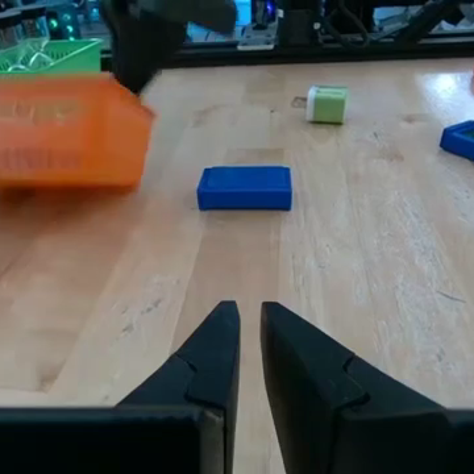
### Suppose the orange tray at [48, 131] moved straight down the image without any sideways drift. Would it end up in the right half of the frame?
no

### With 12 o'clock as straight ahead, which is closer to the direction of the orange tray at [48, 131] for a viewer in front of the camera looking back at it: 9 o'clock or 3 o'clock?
3 o'clock

